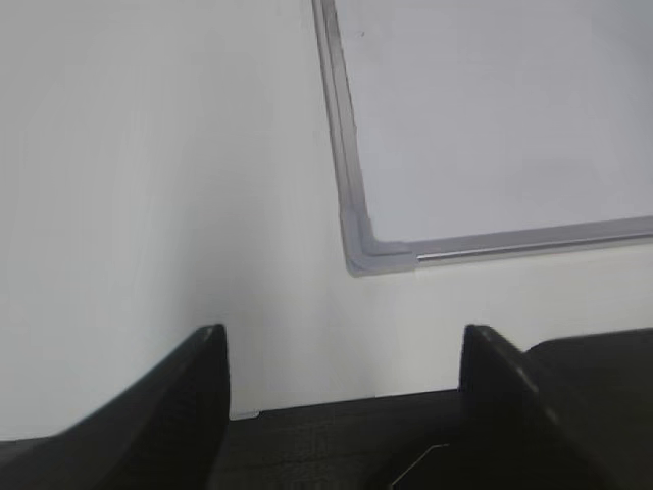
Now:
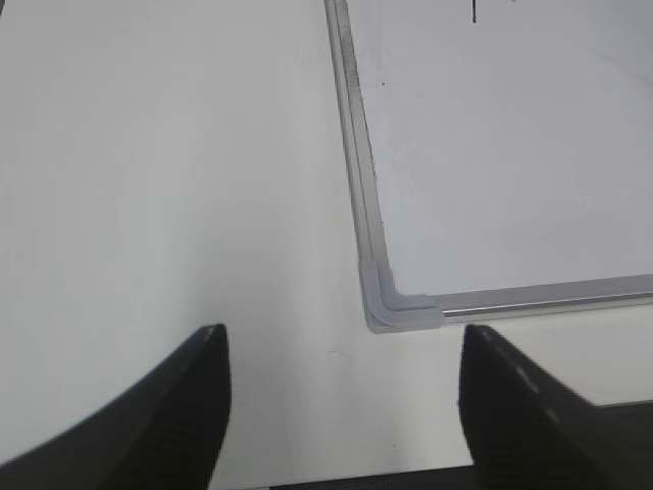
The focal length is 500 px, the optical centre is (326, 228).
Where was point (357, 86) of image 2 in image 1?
[338, 35]
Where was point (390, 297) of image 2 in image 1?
[368, 244]
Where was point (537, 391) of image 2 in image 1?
on the gripper
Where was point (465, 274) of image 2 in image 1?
[439, 221]
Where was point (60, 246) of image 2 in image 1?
[50, 198]
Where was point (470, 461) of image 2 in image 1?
[439, 388]
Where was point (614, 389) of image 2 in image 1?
[570, 323]
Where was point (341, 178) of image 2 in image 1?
[322, 129]
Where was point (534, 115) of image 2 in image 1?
[509, 66]
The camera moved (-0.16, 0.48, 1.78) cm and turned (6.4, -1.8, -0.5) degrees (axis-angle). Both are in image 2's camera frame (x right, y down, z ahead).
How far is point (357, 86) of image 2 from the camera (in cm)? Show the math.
Same point in image 1: (338, 35)
Lens distortion: small
Corrected for the turn = (338, 35) rotated by (-6.4, 1.8, 0.5) degrees = (354, 97)
Shift in y = 97 - 86 = 11 px
Pixels from centre = 97 - 228 = -131 px
Depth = (focal length * move down - pixels from centre * move ahead) / shift = (500 * 0.48 - (-131) * 1.78) / 11 = (240 - (-233.18)) / 11 = 473.18 / 11 = 43.0 cm
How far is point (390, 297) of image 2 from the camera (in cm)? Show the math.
Same point in image 1: (368, 244)
Lens distortion: small
Corrected for the turn = (368, 244) rotated by (-6.4, 1.8, 0.5) degrees = (384, 301)
Shift in x = 384 - 390 = -6 px, too small to triangulate
Estimated depth ≈ 33.3 cm
